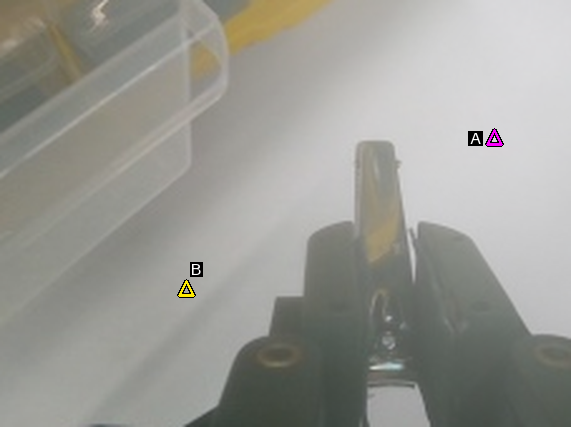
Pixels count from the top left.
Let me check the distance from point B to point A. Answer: In the real scene, point B and point A are separated by 20.9 cm, point to point.
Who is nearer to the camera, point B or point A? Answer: In this photo, of point B and point A, the one closer to the camera is point B.
